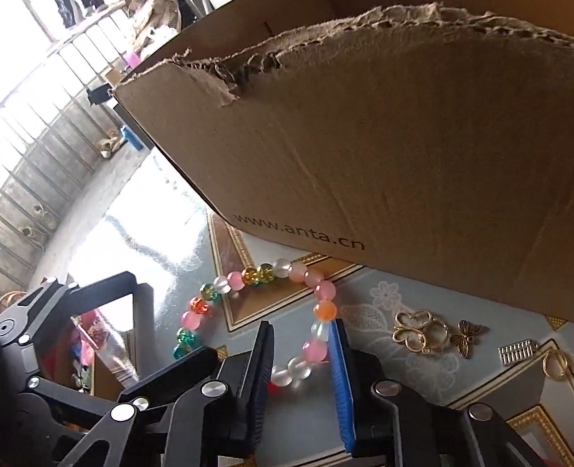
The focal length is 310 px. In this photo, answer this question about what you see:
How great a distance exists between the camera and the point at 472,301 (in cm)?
13.1

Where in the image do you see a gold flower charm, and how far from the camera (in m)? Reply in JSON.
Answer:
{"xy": [417, 332], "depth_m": 0.134}

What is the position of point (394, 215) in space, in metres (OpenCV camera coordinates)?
(0.041, -0.007, 0.112)

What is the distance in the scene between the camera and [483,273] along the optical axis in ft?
0.366

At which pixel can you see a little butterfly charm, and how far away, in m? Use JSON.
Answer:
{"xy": [467, 338], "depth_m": 0.122}

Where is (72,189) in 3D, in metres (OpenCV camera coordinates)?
(-1.530, -0.339, 1.764)

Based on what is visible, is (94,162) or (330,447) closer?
(330,447)

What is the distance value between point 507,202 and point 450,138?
0.029 m

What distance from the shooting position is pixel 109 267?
27.5 centimetres

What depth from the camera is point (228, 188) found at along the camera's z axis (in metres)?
0.162

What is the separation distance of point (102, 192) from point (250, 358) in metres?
1.862

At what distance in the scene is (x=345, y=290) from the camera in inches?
6.45

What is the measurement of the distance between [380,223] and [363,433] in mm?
82

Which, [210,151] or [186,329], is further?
[186,329]

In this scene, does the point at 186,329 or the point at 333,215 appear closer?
the point at 333,215

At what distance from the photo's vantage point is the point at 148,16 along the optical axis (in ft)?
4.356

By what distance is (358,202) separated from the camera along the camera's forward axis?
0.116 m

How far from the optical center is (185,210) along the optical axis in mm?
266

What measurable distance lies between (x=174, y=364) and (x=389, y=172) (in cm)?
13.5
